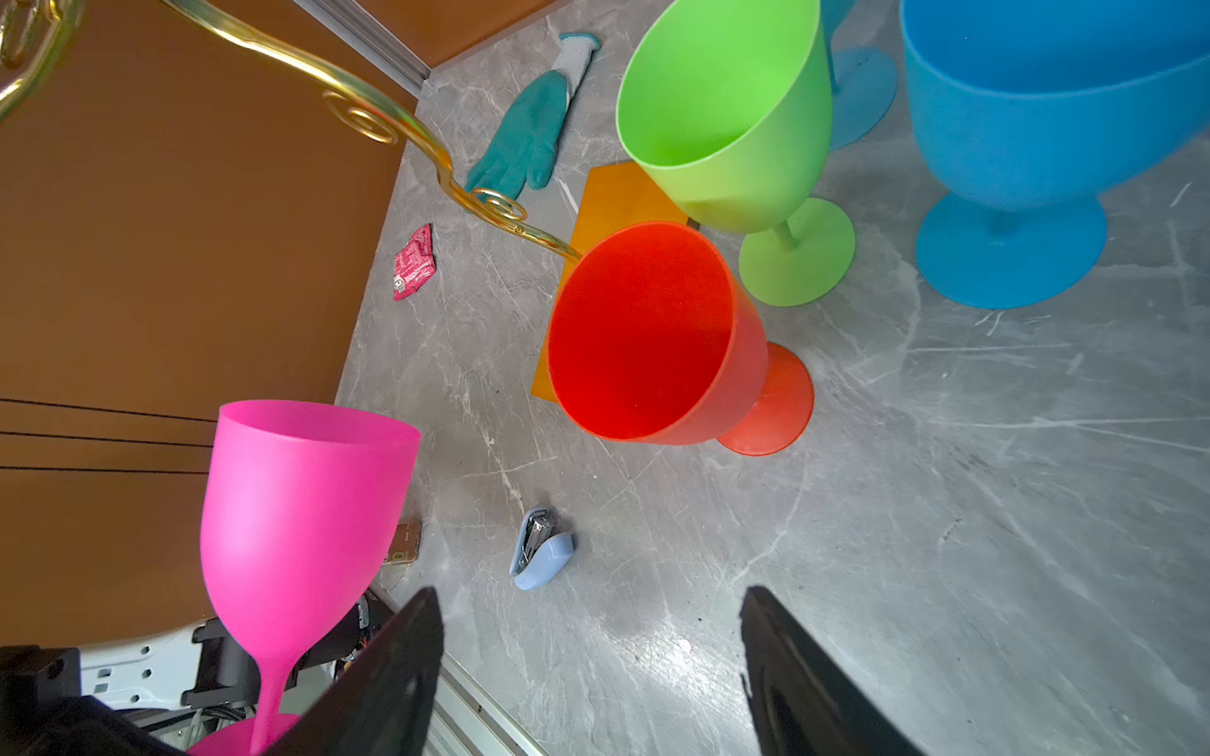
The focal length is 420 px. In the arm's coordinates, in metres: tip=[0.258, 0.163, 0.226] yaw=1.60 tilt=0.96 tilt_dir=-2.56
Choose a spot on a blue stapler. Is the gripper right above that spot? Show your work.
Blue stapler: at (544, 549)
Going straight down, the gripper lands at: (797, 542)
Error right in the image ≈ -0.183 m
Error up in the image ≈ -0.010 m
Image right, in the arm's axes = (cos(yaw), sin(yaw)) = (cos(1.60), sin(1.60)) = (-0.029, 1.000)
Image up, in the arm's axes = (-sin(yaw), cos(yaw)) = (-1.000, -0.029)
Move = error right × image right + error up × image up = -0.183 × (-0.029, 1.000) + (-0.010) × (-1.000, -0.029) = (0.015, -0.183) m
New position = tip + move = (0.258, 0.163) + (0.015, -0.183) = (0.273, -0.020) m
Length of the move = √(0.015² + (-0.183)²) = 0.184 m
Lined up (within 0.02 m)? 0.184 ≥ 0.02, so no
